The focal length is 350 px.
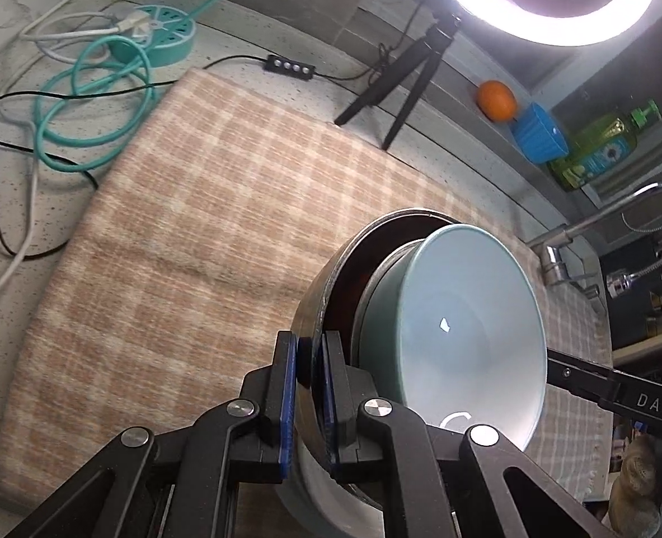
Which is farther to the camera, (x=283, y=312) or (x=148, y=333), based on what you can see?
(x=283, y=312)

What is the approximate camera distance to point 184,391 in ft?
0.695

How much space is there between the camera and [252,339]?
248 millimetres

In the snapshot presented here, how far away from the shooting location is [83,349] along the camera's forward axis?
185 mm

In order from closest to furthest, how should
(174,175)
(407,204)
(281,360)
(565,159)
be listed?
(281,360)
(174,175)
(407,204)
(565,159)

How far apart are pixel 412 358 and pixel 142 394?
0.587 ft

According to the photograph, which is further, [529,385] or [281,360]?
[529,385]

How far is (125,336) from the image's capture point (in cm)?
20.3

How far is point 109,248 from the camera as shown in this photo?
0.214 metres

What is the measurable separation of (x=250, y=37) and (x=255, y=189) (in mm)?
286

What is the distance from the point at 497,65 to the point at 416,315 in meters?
0.596

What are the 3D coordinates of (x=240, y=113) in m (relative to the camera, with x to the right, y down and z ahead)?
(-0.091, -0.159, 0.318)

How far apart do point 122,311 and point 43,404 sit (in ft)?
0.304

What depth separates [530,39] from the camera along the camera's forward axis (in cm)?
26.5

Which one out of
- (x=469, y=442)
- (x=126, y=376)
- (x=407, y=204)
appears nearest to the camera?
(x=469, y=442)

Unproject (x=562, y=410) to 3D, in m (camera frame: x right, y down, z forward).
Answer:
(0.374, 0.231, 0.429)

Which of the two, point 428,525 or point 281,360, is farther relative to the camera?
point 281,360

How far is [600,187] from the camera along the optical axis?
691mm

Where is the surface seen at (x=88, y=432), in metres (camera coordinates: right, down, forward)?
(-0.158, 0.112, 0.168)

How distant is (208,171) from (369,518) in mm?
296

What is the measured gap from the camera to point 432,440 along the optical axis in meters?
0.073

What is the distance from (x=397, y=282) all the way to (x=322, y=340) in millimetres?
32

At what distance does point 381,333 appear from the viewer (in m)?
0.111
